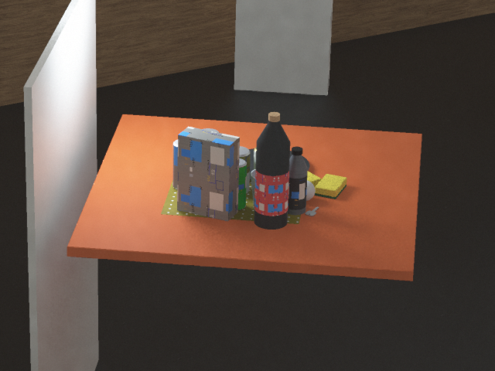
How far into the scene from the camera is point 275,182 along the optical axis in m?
5.082

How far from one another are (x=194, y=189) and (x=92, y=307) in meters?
0.955

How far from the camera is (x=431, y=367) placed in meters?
6.200

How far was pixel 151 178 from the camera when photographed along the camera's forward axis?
5410 millimetres

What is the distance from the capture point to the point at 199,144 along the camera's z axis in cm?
512.0

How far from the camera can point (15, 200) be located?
23.685ft

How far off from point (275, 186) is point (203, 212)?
232 mm

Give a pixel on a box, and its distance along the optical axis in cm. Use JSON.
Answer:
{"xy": [208, 173], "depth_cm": 514.4}

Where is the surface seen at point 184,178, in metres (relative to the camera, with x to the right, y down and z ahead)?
(-0.167, -0.019, 5.181)

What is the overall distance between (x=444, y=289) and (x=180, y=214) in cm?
171.8

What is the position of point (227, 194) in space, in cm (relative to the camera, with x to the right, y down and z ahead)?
(-5.4, 2.3, 514.5)

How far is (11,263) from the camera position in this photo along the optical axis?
6765mm

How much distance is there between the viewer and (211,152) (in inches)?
201.36

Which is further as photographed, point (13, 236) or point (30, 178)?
point (13, 236)

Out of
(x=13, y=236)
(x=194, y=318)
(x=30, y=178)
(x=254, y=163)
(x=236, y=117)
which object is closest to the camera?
(x=30, y=178)

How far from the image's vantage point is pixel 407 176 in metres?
5.462

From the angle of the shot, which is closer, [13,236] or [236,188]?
[236,188]

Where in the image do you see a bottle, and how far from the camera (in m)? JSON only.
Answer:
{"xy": [297, 182], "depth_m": 5.182}

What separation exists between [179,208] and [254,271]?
156.4 cm
